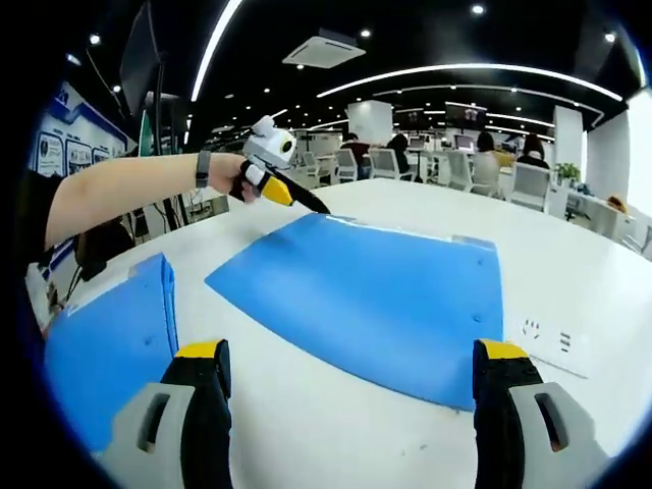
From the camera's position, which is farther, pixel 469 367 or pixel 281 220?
pixel 281 220

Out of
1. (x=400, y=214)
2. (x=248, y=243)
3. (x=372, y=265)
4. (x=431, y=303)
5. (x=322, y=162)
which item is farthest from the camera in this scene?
(x=322, y=162)

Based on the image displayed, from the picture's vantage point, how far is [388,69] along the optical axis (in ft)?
10.806

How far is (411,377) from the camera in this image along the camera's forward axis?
0.121m

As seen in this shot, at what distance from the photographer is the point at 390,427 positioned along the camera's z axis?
0.306 ft

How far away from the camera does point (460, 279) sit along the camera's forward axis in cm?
20.3

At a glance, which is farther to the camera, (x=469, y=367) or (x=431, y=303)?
(x=431, y=303)

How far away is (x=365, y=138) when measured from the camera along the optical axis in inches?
223.40

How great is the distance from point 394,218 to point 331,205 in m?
0.177

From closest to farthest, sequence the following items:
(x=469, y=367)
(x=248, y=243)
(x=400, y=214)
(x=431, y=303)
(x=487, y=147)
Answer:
(x=469, y=367), (x=431, y=303), (x=248, y=243), (x=400, y=214), (x=487, y=147)

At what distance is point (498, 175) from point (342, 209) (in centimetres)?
241.1

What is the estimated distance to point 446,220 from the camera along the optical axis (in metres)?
0.402

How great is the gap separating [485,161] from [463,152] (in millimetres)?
302

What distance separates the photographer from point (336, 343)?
0.154 m

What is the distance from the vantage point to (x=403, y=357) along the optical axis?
13.7 cm

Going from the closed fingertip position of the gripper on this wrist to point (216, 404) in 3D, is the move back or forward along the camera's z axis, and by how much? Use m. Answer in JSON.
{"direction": "back", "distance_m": 0.075}

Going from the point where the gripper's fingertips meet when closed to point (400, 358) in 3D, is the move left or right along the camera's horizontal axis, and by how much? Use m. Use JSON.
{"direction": "right", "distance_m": 0.027}

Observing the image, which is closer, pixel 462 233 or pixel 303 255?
pixel 303 255

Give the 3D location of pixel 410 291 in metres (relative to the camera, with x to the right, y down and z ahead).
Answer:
(0.060, 0.043, 0.199)

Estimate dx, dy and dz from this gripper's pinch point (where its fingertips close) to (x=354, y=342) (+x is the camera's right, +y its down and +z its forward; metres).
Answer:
(-0.007, 0.018, 0.026)

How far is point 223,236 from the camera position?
1.233 feet

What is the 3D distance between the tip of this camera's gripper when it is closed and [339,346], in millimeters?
36

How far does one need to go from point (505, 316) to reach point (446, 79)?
5.633 meters

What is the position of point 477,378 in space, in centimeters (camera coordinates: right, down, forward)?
(6.3, 6.4, 7.6)

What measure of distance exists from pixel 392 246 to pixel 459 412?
0.702ft

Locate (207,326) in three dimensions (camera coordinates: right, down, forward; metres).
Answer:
(-0.138, 0.078, 0.168)
